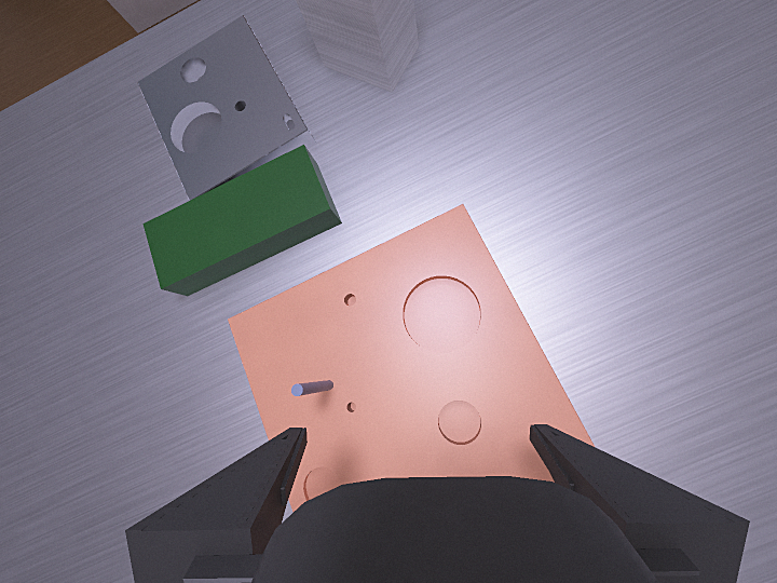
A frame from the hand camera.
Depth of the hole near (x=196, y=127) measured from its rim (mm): 11
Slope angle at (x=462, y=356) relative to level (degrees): 0
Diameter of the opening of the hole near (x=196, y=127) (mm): 36
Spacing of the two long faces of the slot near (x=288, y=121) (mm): 5
